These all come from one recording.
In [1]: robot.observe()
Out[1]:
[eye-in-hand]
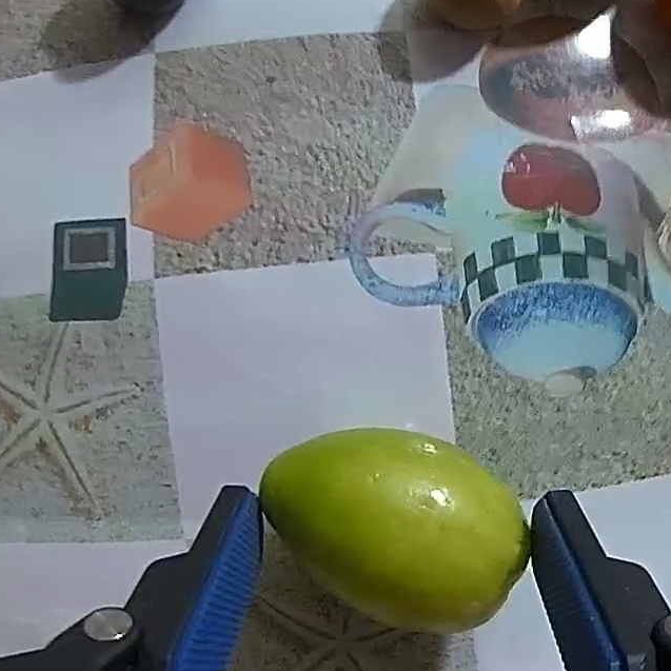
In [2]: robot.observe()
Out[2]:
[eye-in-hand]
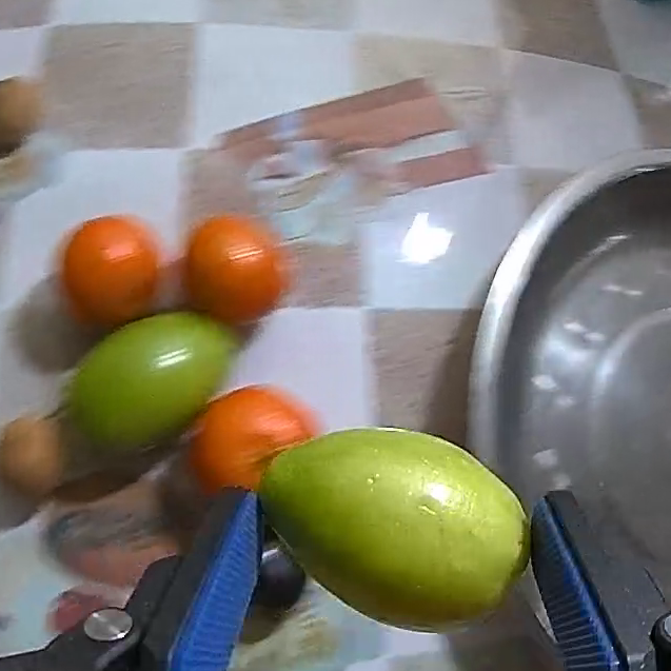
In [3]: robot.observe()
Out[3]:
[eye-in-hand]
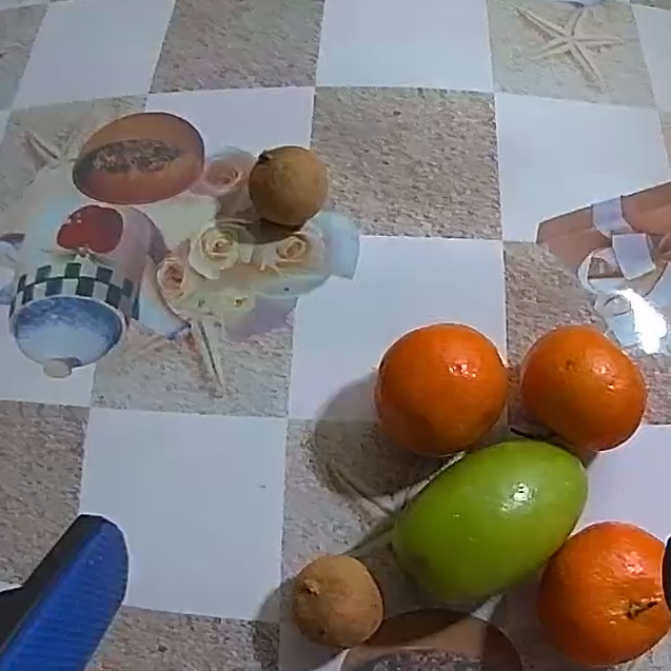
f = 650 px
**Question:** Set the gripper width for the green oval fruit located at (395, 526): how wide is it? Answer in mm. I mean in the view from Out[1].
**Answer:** To grasp the green oval fruit located at (395, 526), the gripper must open about 50mm.

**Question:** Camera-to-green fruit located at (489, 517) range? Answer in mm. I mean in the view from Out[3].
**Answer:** The z-distance from the camera to the green fruit located at (489, 517) is 153mm.

